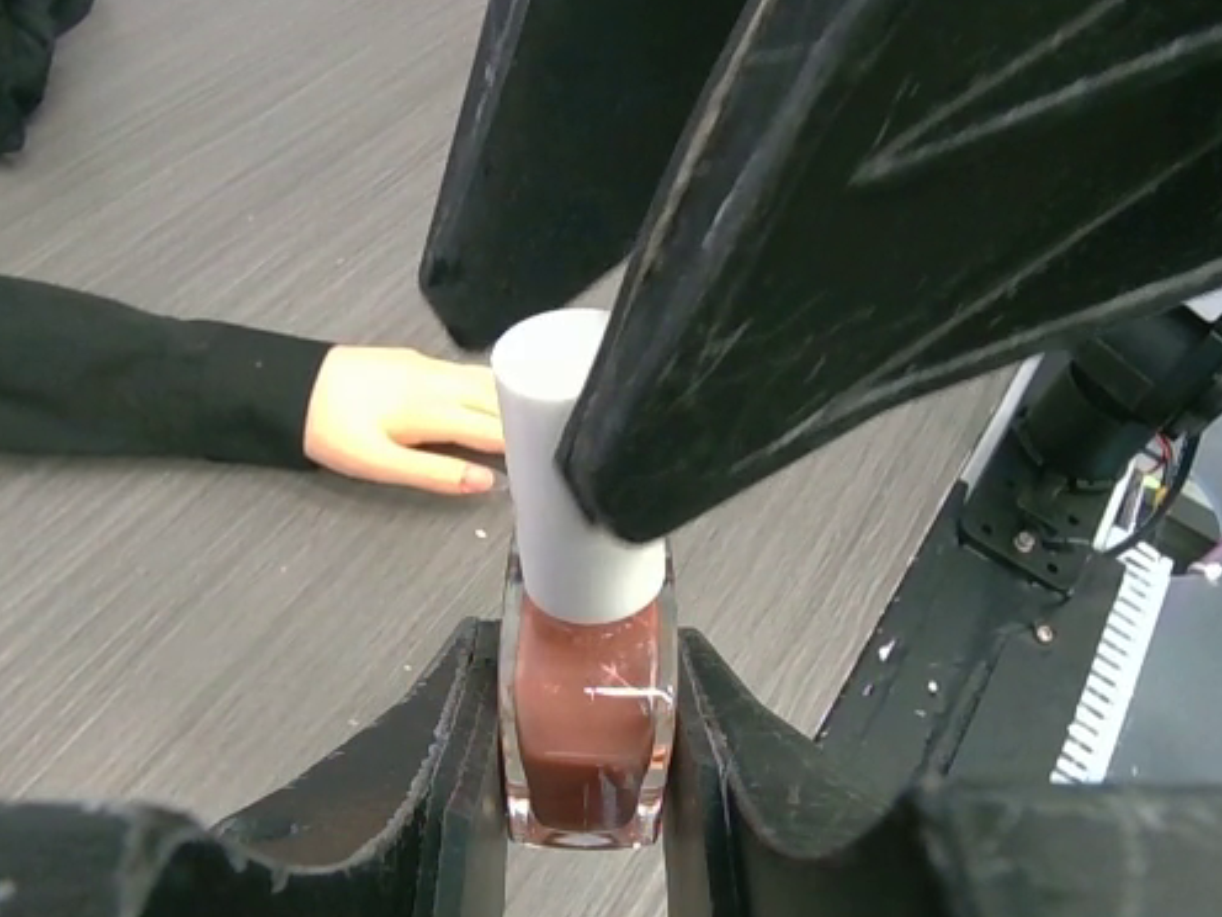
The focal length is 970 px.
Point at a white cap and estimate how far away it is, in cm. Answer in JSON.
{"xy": [590, 578], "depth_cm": 9.9}
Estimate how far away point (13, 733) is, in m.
0.395
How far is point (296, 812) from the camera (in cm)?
7.9
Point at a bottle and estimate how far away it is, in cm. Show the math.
Position in the image: (590, 647)
Edge pixels: (508, 580), (671, 576)
Apparent span = √((671 − 508)² + (580 − 576)²) = 163 px
Real span ≈ 1.9 cm
Distance = focal length × real span / apparent span = 970 × 1.9 / 163 = 11.3 cm
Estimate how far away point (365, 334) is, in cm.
54.4
